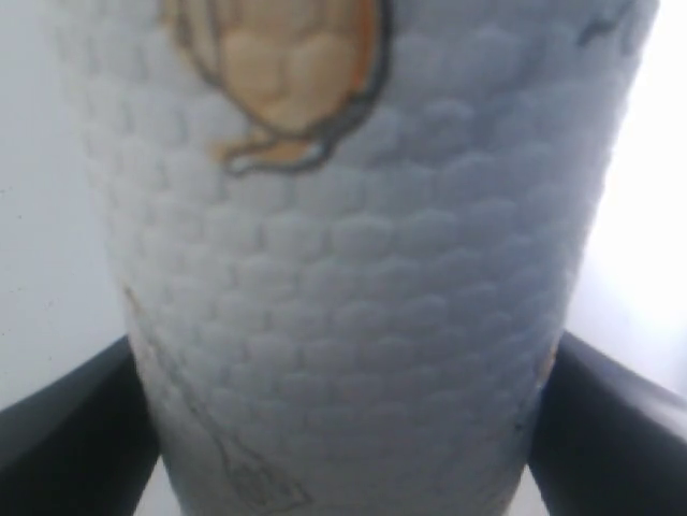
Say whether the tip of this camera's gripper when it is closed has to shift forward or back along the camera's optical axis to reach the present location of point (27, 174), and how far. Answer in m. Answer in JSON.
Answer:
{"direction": "forward", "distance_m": 0.357}

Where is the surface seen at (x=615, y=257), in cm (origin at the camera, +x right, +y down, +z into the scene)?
(34.4, 2.9, 66.9)

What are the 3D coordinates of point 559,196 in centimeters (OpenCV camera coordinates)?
(2.5, -0.4, 6.0)

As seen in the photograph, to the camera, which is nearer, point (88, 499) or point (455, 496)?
point (455, 496)

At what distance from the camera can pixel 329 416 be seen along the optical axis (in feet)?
0.223

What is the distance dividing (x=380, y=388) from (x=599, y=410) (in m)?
0.035

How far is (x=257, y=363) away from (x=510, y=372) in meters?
0.034

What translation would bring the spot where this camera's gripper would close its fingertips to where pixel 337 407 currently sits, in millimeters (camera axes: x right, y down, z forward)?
(-2, -10, -52)

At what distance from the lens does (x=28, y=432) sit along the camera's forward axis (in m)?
0.068

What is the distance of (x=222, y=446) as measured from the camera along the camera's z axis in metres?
0.065

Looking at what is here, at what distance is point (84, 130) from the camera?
6.1 centimetres

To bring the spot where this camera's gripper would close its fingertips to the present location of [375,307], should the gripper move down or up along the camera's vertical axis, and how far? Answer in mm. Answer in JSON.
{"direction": "up", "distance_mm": 23}

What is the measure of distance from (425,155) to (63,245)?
0.505 metres

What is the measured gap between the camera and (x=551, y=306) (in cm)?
7.1

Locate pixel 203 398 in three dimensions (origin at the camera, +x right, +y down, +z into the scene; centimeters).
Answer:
(-1.9, 2.2, 7.2)

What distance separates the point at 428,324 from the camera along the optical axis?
6.3cm

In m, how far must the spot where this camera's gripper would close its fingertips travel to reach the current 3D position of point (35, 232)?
0.453

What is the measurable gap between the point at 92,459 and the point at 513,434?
6.3 cm

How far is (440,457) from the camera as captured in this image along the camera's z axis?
0.062 metres

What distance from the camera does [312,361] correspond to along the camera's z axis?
6.4cm

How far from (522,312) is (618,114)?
1.02 inches

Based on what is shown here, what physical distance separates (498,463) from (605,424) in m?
0.026

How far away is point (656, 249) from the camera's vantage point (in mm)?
656

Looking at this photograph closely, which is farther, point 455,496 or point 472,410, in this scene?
point 472,410
